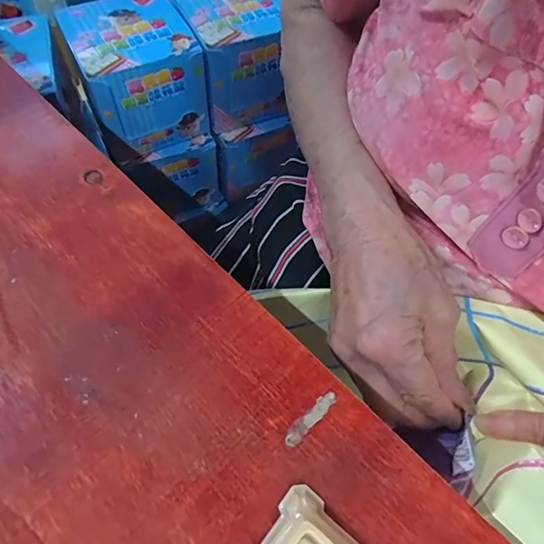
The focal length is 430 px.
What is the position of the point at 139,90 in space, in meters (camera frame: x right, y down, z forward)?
(-0.165, -0.225, 0.523)

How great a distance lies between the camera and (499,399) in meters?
0.248

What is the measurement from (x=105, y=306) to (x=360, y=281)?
0.430 ft

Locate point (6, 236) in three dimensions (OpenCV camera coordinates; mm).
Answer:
(-119, -16, 190)

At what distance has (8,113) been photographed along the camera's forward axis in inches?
8.95

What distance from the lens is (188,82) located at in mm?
549

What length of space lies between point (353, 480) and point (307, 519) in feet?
0.078

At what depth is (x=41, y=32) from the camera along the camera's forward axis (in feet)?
1.698

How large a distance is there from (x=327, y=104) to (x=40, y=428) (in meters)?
0.251

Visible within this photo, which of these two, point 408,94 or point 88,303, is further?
point 408,94

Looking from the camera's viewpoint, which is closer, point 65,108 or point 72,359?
point 72,359

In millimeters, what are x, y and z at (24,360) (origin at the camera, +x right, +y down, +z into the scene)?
(-93, 33, 161)

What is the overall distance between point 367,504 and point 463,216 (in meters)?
0.168

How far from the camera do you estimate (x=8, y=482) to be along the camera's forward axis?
141 millimetres

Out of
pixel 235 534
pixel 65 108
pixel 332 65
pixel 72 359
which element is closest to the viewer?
pixel 235 534

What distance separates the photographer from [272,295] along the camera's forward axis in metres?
0.327

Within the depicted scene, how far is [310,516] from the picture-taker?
133 millimetres

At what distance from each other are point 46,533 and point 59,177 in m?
0.149

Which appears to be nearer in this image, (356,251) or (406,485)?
(406,485)

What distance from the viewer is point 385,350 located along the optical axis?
213 mm

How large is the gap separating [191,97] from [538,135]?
466 mm

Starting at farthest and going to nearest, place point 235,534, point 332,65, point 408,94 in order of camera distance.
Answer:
point 332,65, point 408,94, point 235,534

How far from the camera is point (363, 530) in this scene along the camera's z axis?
0.463 feet
